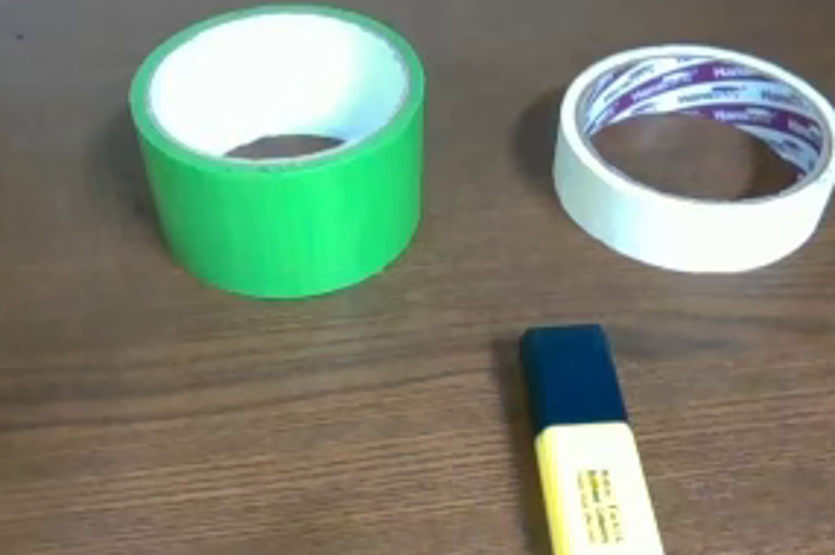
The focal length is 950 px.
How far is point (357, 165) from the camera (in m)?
0.27
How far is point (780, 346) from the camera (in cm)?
27.9
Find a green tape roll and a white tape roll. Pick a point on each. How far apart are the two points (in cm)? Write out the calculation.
Green tape roll: pixel (284, 226), depth ~ 27.7 cm
White tape roll: pixel (687, 235), depth ~ 29.2 cm
Difference across the image ~ 12.3 cm
Depth difference = 29.2 - 27.7 = 1.5 cm
Straight-line distance = sqrt(difference across the image**2 + depth difference**2) = sqrt(12.3**2 + 1.5**2) = 12.4 cm
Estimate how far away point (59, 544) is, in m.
0.24
